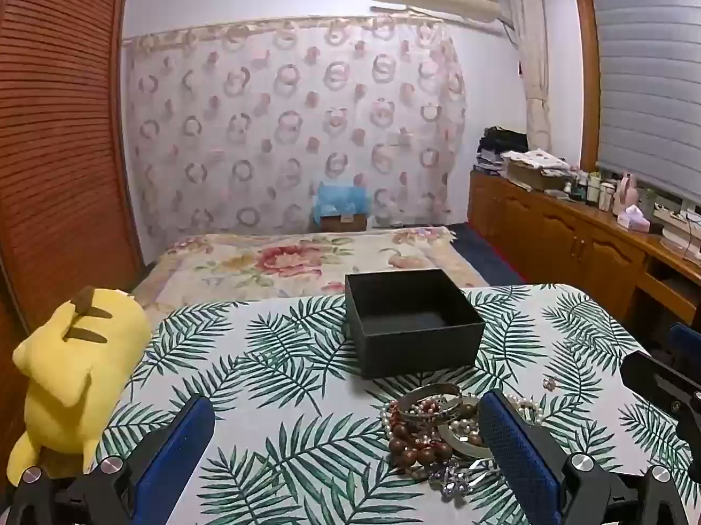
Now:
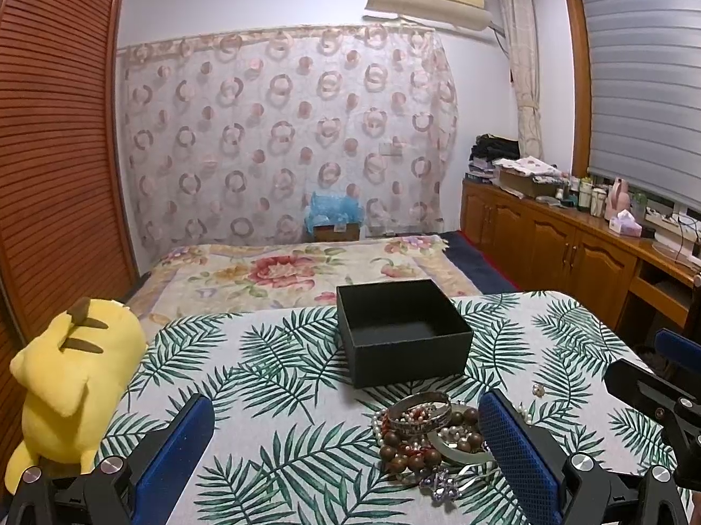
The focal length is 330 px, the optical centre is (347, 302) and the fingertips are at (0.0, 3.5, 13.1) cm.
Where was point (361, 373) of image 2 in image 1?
[370, 363]
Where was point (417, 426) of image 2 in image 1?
[428, 419]
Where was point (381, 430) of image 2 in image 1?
[390, 422]
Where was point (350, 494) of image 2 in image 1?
[358, 488]
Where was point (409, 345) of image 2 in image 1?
[419, 335]
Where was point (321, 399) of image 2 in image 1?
[329, 390]
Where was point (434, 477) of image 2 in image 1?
[444, 471]
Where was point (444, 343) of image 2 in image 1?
[455, 334]
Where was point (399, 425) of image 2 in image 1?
[409, 417]
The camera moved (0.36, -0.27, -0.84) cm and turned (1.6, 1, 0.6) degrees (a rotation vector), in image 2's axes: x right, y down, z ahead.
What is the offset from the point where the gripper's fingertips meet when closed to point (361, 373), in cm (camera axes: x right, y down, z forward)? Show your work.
Match in image 1: (370, 363)
Lens distortion: small
With the camera's turn undone = (370, 363) rotated by (-1.6, -1, -0.6) degrees = (365, 372)
Shift in x = 365 - 361 = 4 px, too small to triangulate
Estimated depth ~ 32.4 cm
Right of the camera = (x - centre x) * depth / focal length = (361 - 347) * 32.4 / 330 = 1.4 cm
Down from the camera = (y - centre y) * depth / focal length = (373 - 302) * 32.4 / 330 = 7.0 cm
Offset = (right, down, depth) - fingertips = (1.4, 7.0, 32.4) - (0.0, 3.5, 13.1) = (1.4, 3.5, 19.3) cm
Between the fingers? no
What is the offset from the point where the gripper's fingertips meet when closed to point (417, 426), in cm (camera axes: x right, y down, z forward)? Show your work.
Match in image 1: (428, 419)
Lens distortion: small
With the camera's turn undone = (428, 419) rotated by (-1.6, -1, -0.6) degrees = (424, 428)
Shift in x = 424 - 417 = 7 px, too small to triangulate
Estimated depth ~ 25.9 cm
Right of the camera ~ 5.9 cm
Down from the camera ~ 10.5 cm
Offset = (right, down, depth) - fingertips = (5.9, 10.5, 25.9) - (0.0, 3.5, 13.1) = (5.9, 7.0, 12.8) cm
Between the fingers? no
